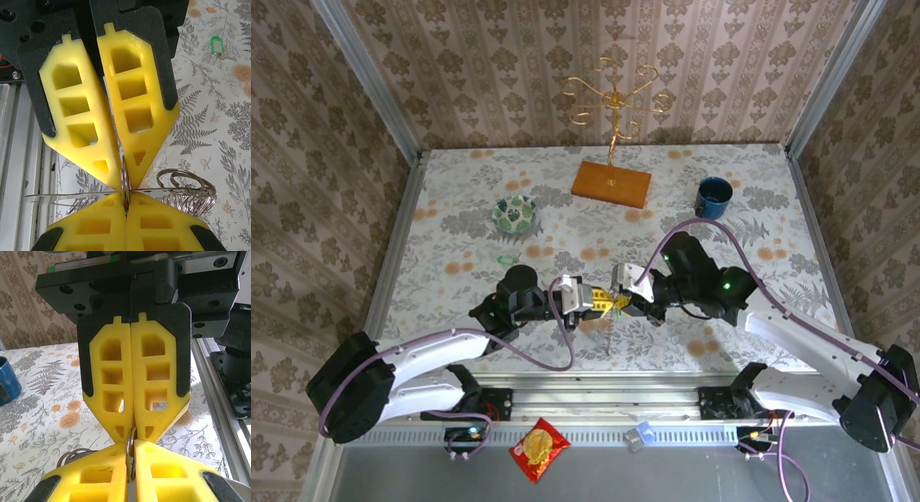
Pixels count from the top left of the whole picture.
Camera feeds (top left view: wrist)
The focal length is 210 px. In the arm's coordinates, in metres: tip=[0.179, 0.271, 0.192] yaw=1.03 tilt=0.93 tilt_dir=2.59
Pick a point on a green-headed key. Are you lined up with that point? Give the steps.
Green-headed key: pixel (216, 44)
Where the gripper would land, going straight down: (122, 222)
Error right in the picture ≈ 0.183 m
Error up in the picture ≈ 0.305 m
Picture right, in the arm's axes = (cos(yaw), sin(yaw)) = (cos(1.03), sin(1.03)) = (0.515, 0.857)
Picture up, in the arm's axes = (-sin(yaw), cos(yaw)) = (-0.857, 0.515)
Move = error right * picture right + error up * picture up = 0.183 * (0.515, 0.857) + 0.305 * (-0.857, 0.515) = (-0.167, 0.314) m
Goal = tip + move = (0.179, 0.271) + (-0.167, 0.314) = (0.012, 0.585) m
Length of the move = sqrt((-0.167)^2 + 0.314^2) = 0.356 m
Lined up (within 0.02 m)? 0.356 >= 0.02, so no
